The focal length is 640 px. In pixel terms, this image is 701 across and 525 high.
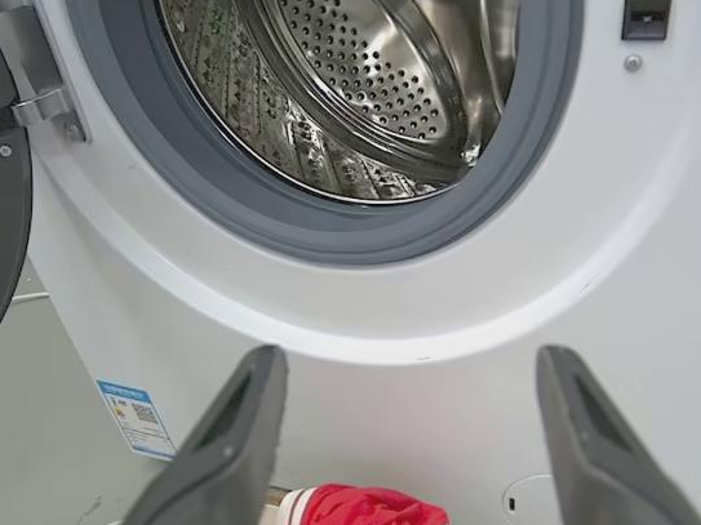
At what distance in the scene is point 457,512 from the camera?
0.564 m

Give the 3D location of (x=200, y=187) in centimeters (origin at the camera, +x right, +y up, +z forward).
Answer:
(-11.5, 5.6, 50.8)

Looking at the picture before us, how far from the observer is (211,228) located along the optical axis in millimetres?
524

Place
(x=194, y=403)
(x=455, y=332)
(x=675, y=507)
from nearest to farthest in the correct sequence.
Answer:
(x=675, y=507), (x=455, y=332), (x=194, y=403)

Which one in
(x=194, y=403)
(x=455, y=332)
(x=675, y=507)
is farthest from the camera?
(x=194, y=403)

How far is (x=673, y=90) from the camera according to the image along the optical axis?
330 millimetres

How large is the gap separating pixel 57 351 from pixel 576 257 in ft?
2.858

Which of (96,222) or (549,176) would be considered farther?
(96,222)

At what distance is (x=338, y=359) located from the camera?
0.512m

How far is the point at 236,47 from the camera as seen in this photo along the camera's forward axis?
0.764 meters

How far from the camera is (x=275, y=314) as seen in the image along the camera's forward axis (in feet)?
1.760

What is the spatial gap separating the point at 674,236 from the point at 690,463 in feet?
0.623

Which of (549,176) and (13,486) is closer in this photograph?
(549,176)

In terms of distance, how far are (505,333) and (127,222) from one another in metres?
0.326

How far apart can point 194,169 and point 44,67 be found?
125 millimetres

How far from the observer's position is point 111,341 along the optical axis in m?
0.627

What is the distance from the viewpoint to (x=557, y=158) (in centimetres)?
37.8

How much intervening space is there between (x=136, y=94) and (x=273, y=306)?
0.187 m

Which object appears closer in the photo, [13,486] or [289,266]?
[289,266]

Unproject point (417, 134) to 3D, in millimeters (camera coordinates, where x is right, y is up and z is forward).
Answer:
(83, 159, 815)

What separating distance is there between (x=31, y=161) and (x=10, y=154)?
0.019 meters

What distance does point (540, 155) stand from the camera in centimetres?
38.4

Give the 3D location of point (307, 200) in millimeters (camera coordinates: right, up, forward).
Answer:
(-35, 49, 524)
